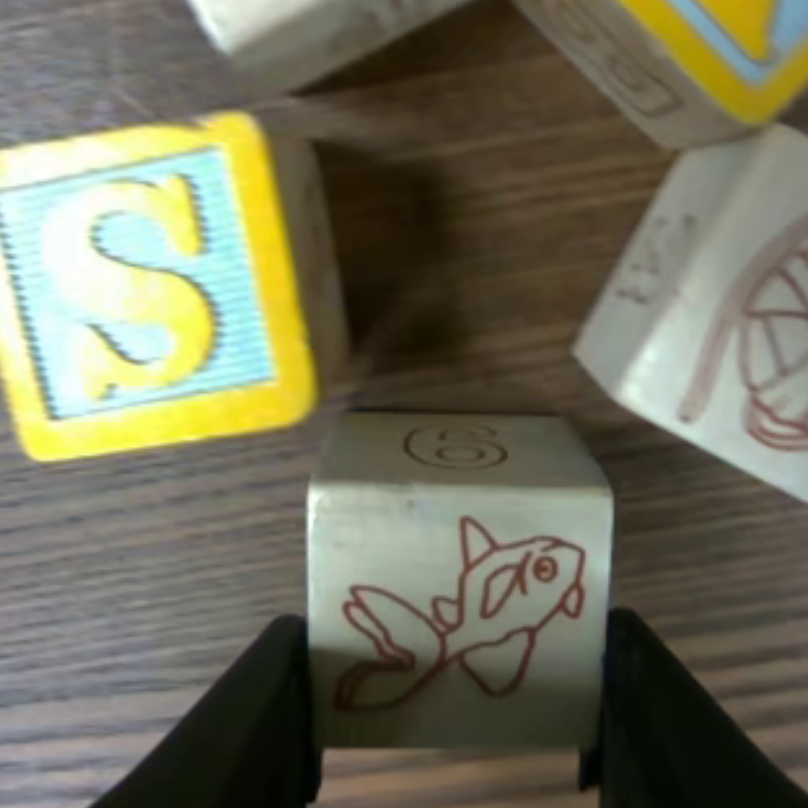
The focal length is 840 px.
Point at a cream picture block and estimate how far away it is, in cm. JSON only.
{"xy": [459, 503], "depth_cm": 8.4}
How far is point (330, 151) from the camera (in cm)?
10.6
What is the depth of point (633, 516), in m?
0.114
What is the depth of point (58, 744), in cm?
12.0
